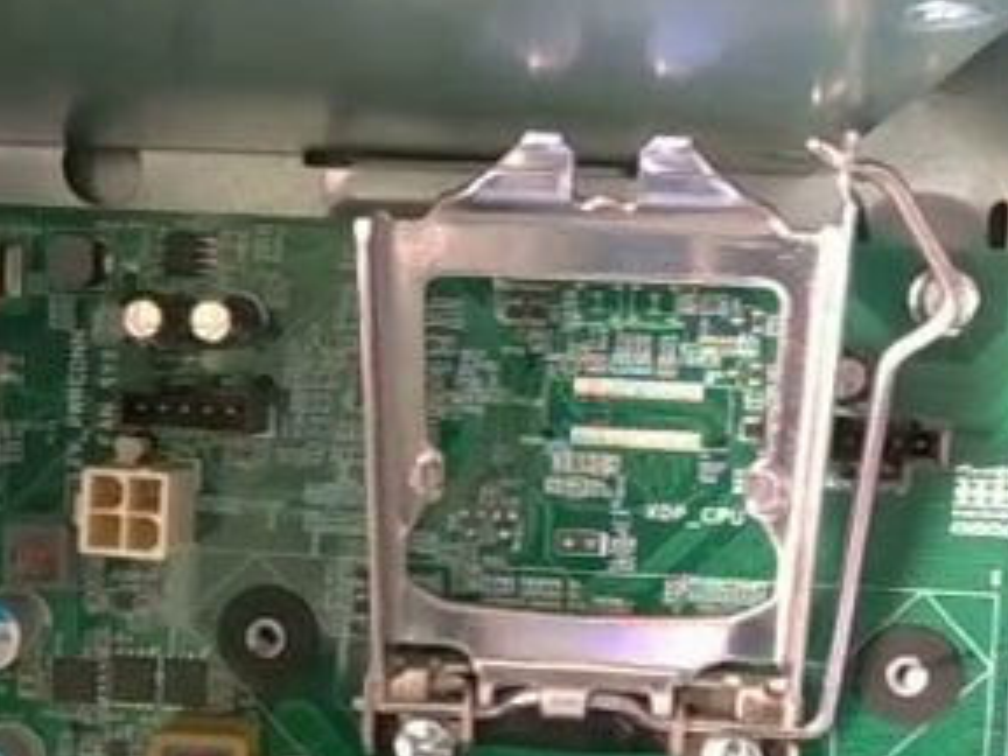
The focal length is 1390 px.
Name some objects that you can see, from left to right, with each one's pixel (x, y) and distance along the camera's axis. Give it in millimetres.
1. cylindrical capacitor: [229, 320], 150 mm
2. metal CPU socket bracket: [442, 666], 158 mm

